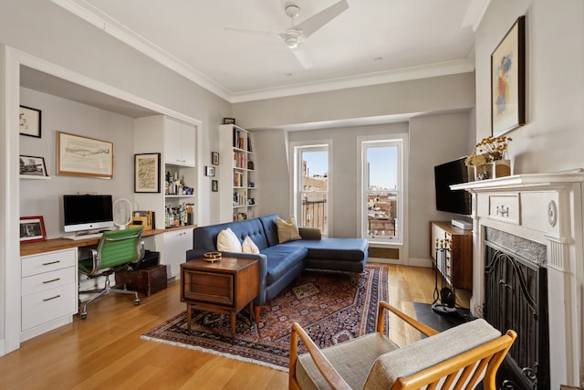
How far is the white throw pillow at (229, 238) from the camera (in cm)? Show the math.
Edge pixels: (229, 227), (229, 252)
Actual size ≈ 25.8 cm
Size in pixels = 252 - 227 = 25 px
Focal length ≈ 270 px
Distance = focal length · actual size / size in pixels = 270 · 25.8 / 25 = 278.6 cm
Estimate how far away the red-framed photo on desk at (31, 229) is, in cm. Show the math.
Edge pixels: (32, 216), (32, 241)
Actual size ≈ 25.6 cm
Size in pixels = 241 - 216 = 25 px
Distance = focal length · actual size / size in pixels = 270 · 25.6 / 25 = 276.5 cm
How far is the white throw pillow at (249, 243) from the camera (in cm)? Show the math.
Edge pixels: (247, 235), (247, 253)
Actual size ≈ 19.8 cm
Size in pixels = 253 - 235 = 18 px
Distance = focal length · actual size / size in pixels = 270 · 19.8 / 18 = 297.0 cm
